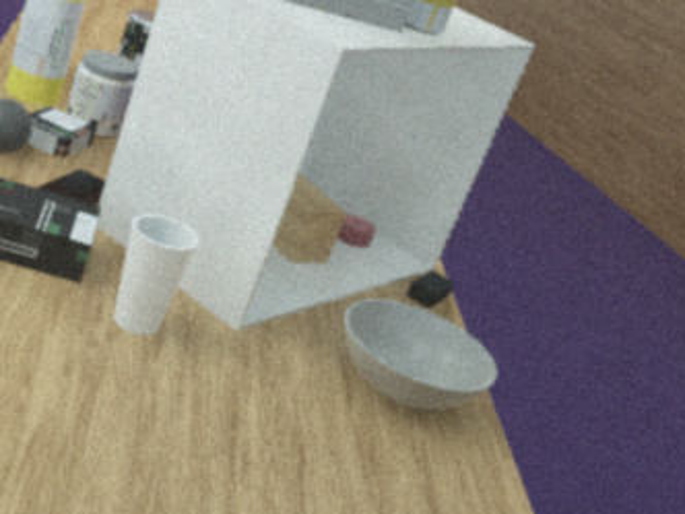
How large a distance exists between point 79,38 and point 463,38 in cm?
81.2

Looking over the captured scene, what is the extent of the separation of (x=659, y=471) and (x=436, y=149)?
144.0cm

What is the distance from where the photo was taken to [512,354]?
2915 mm

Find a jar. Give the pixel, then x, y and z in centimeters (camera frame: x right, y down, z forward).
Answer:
(102, 91), at (-31.2, -21.5, 147.1)

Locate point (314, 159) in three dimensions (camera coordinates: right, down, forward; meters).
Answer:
(-0.039, -0.133, 1.579)

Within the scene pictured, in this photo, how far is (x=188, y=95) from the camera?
1.170 m

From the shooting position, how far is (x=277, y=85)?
1105 mm

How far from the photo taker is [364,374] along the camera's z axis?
1.152m

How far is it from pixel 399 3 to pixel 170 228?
0.330 m

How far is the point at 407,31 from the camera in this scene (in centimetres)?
121.7

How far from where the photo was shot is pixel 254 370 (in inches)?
44.17

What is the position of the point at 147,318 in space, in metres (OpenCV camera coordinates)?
(-0.187, 0.060, 1.093)

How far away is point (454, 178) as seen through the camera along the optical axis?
1.464 metres

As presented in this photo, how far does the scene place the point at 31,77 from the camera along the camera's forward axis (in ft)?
4.974

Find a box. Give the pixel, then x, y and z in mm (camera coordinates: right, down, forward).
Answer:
(58, 133), at (-352, -155, 1401)
